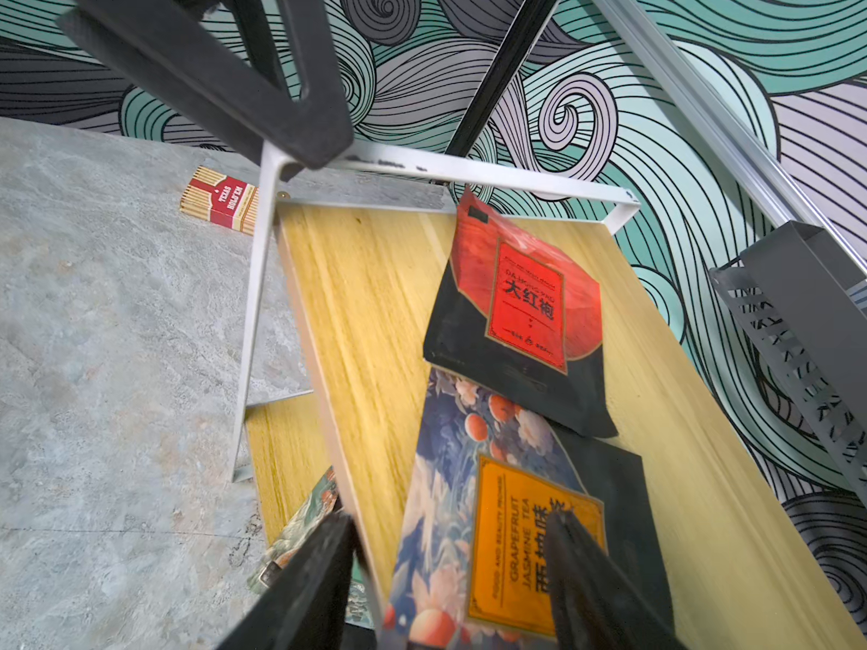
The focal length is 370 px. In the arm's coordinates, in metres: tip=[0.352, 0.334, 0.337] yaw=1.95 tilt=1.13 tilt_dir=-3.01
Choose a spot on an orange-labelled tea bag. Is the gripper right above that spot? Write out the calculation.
Orange-labelled tea bag: pixel (526, 543)
Spot straight below the gripper: (444, 532)
Gap right in the picture ≈ 0.023 m
Gap up in the picture ≈ -0.002 m
Picture right, in the arm's axes = (cos(yaw), sin(yaw)) = (cos(1.95), sin(1.95)) = (-0.370, 0.929)
Picture up, in the arm's axes = (-sin(yaw), cos(yaw)) = (-0.929, -0.370)
Move = gap right × picture right + gap up × picture up = 0.023 × (-0.370, 0.929) + (-0.002) × (-0.929, -0.370) = (-0.007, 0.022) m
Goal = tip + move = (0.352, 0.334) + (-0.007, 0.022) = (0.345, 0.356) m
Length of the move = √((-0.007)² + 0.022²) = 0.023 m
Lined up (within 0.02 m)? 0.023 ≥ 0.02, so no
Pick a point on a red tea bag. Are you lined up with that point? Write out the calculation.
Red tea bag: pixel (526, 305)
Spot straight below the gripper: (444, 532)
Gap right in the picture ≈ 0.035 m
Gap up in the picture ≈ 0.079 m
Picture right, in the arm's axes = (cos(yaw), sin(yaw)) = (cos(1.95), sin(1.95)) = (-0.370, 0.929)
Picture up, in the arm's axes = (-sin(yaw), cos(yaw)) = (-0.929, -0.370)
Move = gap right × picture right + gap up × picture up = 0.035 × (-0.370, 0.929) + 0.079 × (-0.929, -0.370) = (-0.086, 0.003) m
Goal = tip + move = (0.352, 0.334) + (-0.086, 0.003) = (0.266, 0.337) m
Length of the move = √((-0.086)² + 0.003²) = 0.086 m
Lined up (within 0.02 m)? 0.086 ≥ 0.02, so no
